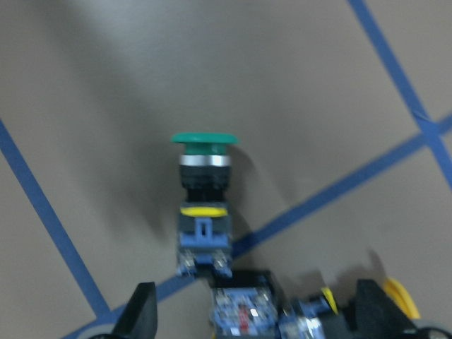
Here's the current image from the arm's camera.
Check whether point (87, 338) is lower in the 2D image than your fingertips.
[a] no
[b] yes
b
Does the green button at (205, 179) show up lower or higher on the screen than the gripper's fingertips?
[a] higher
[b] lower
a
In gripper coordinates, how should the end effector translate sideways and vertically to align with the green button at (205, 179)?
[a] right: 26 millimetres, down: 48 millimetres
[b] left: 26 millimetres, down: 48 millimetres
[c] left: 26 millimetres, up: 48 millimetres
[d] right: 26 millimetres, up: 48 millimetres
c
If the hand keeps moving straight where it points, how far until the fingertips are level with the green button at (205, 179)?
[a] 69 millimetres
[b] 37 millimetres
b
